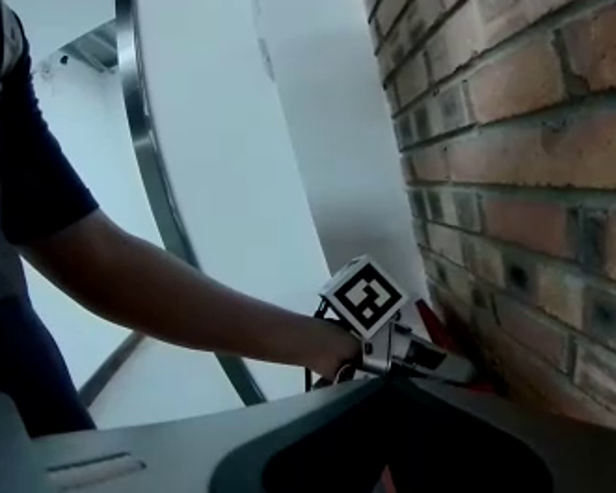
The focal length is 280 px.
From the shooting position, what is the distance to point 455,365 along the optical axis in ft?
0.910

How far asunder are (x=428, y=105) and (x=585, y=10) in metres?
0.237

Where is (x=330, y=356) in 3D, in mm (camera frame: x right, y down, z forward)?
(20, 115, 289)

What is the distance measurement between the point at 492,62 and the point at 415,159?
0.231 m

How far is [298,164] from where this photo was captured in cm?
50.4

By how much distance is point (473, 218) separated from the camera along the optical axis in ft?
0.934

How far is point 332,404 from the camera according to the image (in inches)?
3.43

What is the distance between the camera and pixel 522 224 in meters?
0.203

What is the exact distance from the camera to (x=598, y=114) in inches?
3.90

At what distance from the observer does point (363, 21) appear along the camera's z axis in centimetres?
42.6

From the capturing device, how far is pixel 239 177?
65.8 centimetres

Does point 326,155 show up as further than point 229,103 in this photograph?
No

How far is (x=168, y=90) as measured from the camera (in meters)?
0.625

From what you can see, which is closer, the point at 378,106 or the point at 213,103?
the point at 378,106

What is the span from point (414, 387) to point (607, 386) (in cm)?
20.3

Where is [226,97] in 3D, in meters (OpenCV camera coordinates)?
(-0.199, -0.332, 0.619)

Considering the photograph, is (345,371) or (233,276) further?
(233,276)

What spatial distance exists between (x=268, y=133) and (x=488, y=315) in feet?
1.868

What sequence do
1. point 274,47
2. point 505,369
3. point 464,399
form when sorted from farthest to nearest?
point 274,47, point 505,369, point 464,399

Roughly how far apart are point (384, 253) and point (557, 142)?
400 millimetres

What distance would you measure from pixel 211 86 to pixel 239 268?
1.408 ft

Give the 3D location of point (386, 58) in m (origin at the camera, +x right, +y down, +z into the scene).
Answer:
(0.112, -0.310, 0.399)

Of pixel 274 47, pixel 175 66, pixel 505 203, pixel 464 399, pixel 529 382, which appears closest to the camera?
pixel 464 399
